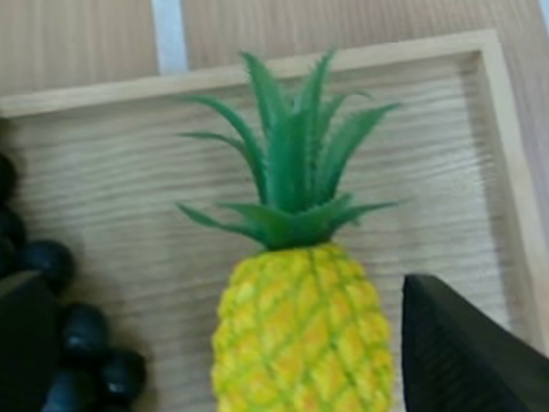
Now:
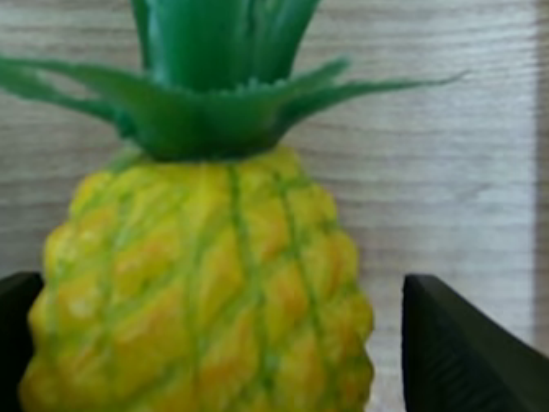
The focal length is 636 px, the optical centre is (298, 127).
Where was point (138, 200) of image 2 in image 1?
[267, 266]
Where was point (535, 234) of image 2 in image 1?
[501, 281]
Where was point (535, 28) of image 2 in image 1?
[476, 159]
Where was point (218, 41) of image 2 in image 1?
[300, 190]
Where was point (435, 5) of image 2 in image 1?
[415, 155]
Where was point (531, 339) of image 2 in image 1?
hidden
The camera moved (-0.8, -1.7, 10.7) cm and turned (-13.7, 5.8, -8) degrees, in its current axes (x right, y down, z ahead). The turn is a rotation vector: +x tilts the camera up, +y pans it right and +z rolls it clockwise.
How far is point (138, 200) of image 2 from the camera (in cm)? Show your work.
Match in image 1: (267, 266)
Lens distortion: small
With the camera's turn undone = (267, 266) rotated by (13.7, -5.8, 8) degrees = (195, 103)
Shift in y = 103 − 200 = -97 px
Pixels from centre = 103 − 127 = -24 px
Depth = (focal length × move down − pixels from centre × move ahead) ÷ shift = (636 × (-1.7) − (-24) × 10.7) ÷ (-97) = (-1081.2 − (-256.8)) ÷ (-97) = -824.4 ÷ (-97) = 8.5 cm
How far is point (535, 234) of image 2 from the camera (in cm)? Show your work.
Match in image 1: (501, 281)
Lens distortion: small
With the camera's turn undone = (501, 281) rotated by (13.7, -5.8, 8) degrees = (415, 145)
Shift in x = 415 − 535 = -120 px
Pixels from centre = 415 − 298 = 117 px
Depth = (focal length × move right − pixels from centre × move ahead) ÷ shift = (636 × (-0.8) − 117 × 10.7) ÷ (-120) = (-508.8 − 1251.9) ÷ (-120) = -1760.7 ÷ (-120) = 14.7 cm
